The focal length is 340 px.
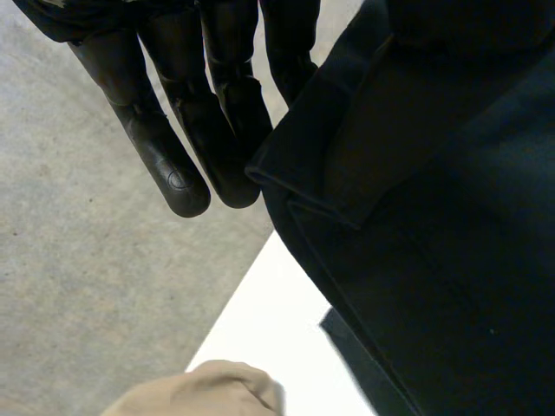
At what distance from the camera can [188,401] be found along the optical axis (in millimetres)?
288

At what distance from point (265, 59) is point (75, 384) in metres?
0.719

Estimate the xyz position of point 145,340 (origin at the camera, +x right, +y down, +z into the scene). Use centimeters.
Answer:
(-24.5, 23.9, 62.4)

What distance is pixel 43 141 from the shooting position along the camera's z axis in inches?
22.46

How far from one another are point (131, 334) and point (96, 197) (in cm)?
25.5

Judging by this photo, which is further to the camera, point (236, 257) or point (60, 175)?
point (236, 257)

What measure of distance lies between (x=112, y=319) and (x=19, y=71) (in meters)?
0.449

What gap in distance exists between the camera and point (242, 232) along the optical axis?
0.702 m

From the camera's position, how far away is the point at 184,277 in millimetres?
654

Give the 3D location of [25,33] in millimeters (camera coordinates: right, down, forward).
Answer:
(-423, -298, 566)

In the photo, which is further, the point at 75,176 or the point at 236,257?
the point at 236,257

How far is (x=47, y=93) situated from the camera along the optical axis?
22.64 inches

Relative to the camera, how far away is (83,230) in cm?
59.0

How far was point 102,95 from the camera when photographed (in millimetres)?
608

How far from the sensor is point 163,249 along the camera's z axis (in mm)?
641

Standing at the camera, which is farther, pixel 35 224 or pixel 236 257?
pixel 236 257

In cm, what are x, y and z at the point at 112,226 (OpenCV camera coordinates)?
(-29.8, 2.8, 60.8)

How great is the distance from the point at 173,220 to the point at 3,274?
278 millimetres

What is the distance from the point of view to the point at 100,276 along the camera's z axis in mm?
597

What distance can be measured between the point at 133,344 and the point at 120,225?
0.218m

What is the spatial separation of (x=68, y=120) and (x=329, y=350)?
56.6 cm
